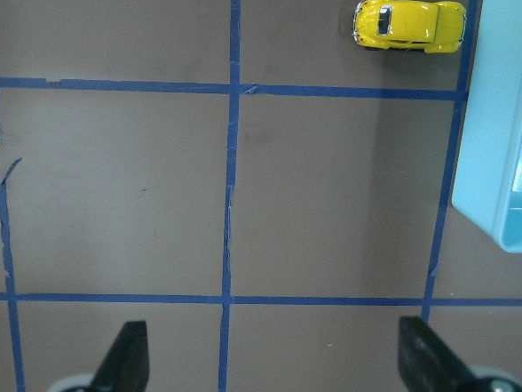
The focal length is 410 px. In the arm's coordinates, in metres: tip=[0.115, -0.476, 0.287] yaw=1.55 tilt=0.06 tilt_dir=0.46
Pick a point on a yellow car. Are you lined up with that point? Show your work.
Yellow car: at (386, 23)
Where the gripper would land: (243, 186)
Gap right in the picture: about 0.138 m
Gap up in the picture: about 0.160 m
Picture right, in the arm's axes = (cos(yaw), sin(yaw)) = (cos(1.55), sin(1.55)) = (0.021, 1.000)
Picture up, in the arm's axes = (-sin(yaw), cos(yaw)) = (-1.000, 0.021)
Move = gap right * picture right + gap up * picture up = 0.138 * (0.021, 1.000) + 0.160 * (-1.000, 0.021) = (-0.157, 0.141) m
Goal = tip + move = (0.115, -0.476) + (-0.157, 0.141) = (-0.042, -0.335) m
Distance to move = sqrt((-0.157)^2 + 0.141^2) = 0.211 m
Lined up (within 0.02 m)? 0.211 >= 0.02, so no
